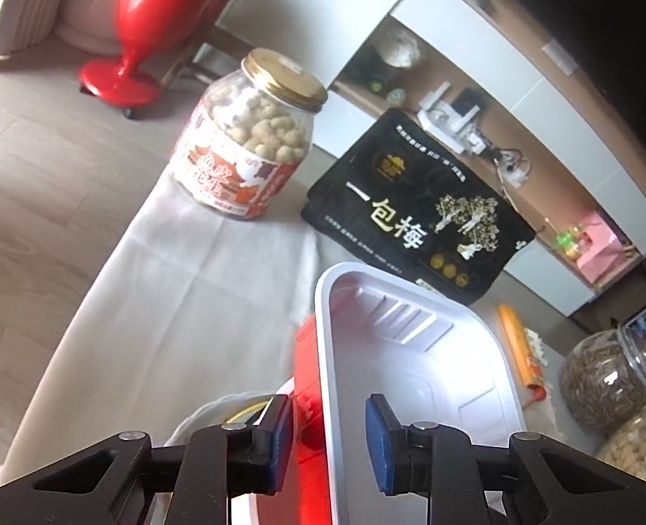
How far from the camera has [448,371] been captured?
0.22 m

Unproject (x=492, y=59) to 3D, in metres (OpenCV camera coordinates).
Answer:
(0.593, -0.728, 1.464)

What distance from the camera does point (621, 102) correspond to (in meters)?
1.60

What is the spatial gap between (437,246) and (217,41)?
3.957ft

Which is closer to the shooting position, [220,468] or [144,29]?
[220,468]

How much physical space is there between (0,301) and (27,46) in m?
0.92

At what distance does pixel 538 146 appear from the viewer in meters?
1.97

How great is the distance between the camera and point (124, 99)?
112.5cm

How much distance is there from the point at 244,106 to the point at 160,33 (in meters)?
0.86

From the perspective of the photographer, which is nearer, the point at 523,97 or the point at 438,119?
the point at 523,97

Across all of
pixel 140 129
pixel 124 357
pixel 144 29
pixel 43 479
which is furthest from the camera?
pixel 140 129

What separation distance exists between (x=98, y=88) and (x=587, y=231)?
2.18 metres

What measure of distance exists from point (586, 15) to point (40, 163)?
6.058 feet

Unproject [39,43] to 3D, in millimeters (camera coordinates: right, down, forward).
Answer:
(-876, -696, 1133)

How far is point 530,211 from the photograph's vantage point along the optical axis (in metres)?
2.10

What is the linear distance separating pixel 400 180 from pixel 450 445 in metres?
0.44

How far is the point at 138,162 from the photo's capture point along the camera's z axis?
3.501ft

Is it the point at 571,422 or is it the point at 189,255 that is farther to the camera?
the point at 571,422

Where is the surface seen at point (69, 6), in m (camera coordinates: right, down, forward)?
(-0.805, -0.832, 1.160)

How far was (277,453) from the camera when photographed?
0.320ft

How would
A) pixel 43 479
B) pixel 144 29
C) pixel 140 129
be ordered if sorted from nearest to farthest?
pixel 43 479
pixel 144 29
pixel 140 129

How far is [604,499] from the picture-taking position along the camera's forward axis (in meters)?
0.06

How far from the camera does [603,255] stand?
6.689ft
